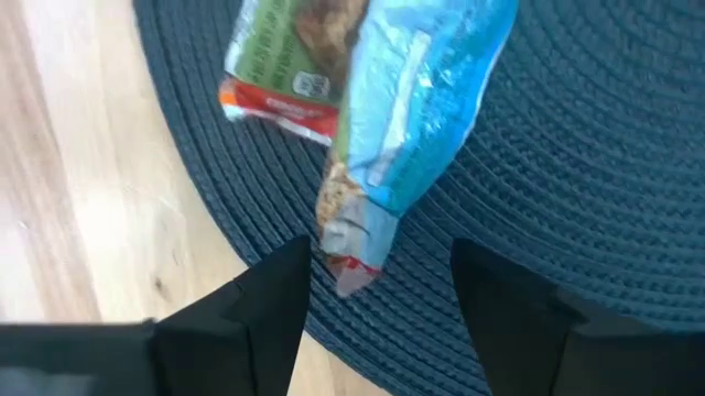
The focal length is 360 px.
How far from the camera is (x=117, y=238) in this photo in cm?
14.2

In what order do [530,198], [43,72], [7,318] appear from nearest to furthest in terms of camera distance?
[530,198] → [43,72] → [7,318]

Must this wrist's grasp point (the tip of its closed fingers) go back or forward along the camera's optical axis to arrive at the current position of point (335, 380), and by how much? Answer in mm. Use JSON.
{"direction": "forward", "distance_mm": 28}

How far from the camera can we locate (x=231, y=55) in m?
0.10

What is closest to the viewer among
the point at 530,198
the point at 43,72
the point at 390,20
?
the point at 390,20

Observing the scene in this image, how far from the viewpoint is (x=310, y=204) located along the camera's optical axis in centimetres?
12.7

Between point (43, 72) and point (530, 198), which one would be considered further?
point (43, 72)

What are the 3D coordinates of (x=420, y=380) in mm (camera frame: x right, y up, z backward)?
(26, -68, -131)

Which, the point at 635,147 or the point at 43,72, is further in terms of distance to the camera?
the point at 43,72

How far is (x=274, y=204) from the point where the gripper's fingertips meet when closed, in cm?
4.5

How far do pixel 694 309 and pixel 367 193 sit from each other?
11.5cm

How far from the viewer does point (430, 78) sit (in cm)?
9.3

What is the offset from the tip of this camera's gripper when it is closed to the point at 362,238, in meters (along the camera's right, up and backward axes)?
(-0.007, 0.007, 0.010)

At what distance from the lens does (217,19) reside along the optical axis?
12.1cm

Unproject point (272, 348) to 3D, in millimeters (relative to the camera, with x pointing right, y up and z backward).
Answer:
(-15, -29, -67)

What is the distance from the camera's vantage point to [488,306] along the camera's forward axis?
0.08 m

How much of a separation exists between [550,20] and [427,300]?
99mm

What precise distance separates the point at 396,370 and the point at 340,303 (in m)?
0.03

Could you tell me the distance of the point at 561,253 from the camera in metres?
0.12

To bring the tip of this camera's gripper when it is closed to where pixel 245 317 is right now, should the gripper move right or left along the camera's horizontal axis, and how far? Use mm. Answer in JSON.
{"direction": "left", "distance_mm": 28}

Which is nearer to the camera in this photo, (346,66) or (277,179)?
(346,66)

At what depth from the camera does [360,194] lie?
9.7 centimetres

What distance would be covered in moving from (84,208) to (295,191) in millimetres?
90

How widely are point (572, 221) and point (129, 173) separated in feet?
0.53

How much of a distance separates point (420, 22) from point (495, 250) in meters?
0.08

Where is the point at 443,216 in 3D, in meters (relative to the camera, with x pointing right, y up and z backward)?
(0.031, -0.007, -0.121)

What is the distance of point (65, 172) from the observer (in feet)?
0.46
